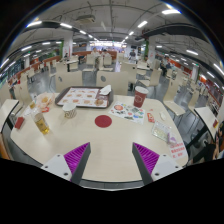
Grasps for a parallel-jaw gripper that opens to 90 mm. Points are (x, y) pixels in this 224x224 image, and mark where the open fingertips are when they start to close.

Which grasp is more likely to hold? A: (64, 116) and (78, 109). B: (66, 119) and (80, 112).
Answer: A

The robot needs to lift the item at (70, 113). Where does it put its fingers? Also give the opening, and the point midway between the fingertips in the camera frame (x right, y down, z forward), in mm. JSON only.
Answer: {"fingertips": [[63, 113], [77, 108]], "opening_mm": 90, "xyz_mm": [-238, -2, 454]}

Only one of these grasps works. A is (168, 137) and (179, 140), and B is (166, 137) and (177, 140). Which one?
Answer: B

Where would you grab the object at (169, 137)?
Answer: [[165, 139], [177, 143]]

